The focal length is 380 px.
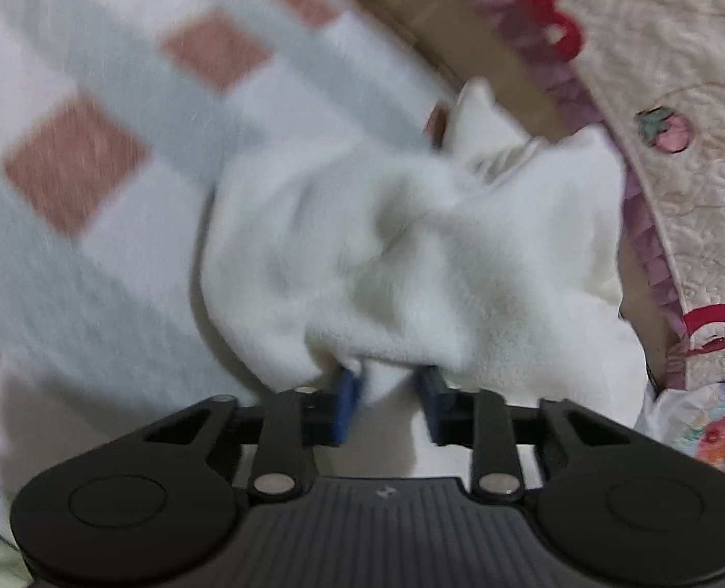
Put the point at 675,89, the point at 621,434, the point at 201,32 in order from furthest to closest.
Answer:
the point at 675,89 > the point at 201,32 > the point at 621,434

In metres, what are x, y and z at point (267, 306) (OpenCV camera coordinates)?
(-0.039, 0.005, 0.155)

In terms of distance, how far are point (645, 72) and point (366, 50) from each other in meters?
0.311

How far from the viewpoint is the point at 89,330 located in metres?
0.143

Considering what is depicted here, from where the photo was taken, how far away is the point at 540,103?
0.385 metres

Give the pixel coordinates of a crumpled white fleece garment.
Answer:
(431, 253)

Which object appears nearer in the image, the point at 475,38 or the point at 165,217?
the point at 165,217

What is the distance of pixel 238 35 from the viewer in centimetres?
22.4

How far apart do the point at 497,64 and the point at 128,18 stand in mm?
383

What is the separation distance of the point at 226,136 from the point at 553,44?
1.155 feet

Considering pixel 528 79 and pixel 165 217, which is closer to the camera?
pixel 165 217

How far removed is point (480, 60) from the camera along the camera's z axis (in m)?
0.374

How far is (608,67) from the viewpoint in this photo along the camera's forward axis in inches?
11.92

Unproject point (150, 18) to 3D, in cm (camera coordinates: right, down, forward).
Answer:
(-14.9, -18.5, 18.0)

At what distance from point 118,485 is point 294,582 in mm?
39

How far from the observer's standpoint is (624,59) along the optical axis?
0.285 metres

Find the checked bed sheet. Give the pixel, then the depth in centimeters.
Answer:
[97, 197], 15.4 centimeters

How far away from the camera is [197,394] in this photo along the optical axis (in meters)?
0.169

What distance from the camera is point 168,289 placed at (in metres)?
0.171

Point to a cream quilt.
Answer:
(713, 120)
